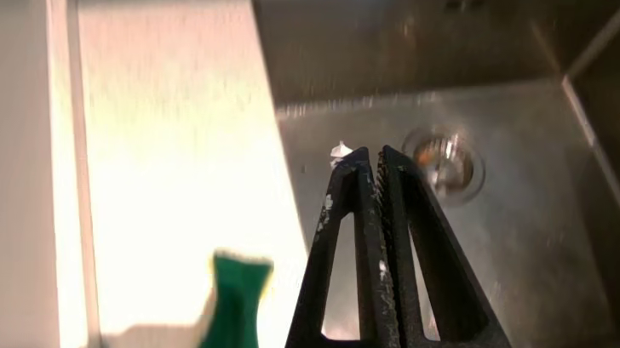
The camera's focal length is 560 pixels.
### Estimate the camera's range to the spot at pixel (499,265).
0.682 m

### Estimate the camera's range to the spot at pixel (544,345).
0.633 m

### Estimate the camera's range to the spot at pixel (162,289).
0.417 m

### Estimate the camera's range to the spot at pixel (134,210).
0.441 m

### Estimate the camera's range to the spot at pixel (271,247).
0.444 m

### Estimate the camera's range to the spot at pixel (573,94).
0.814 m

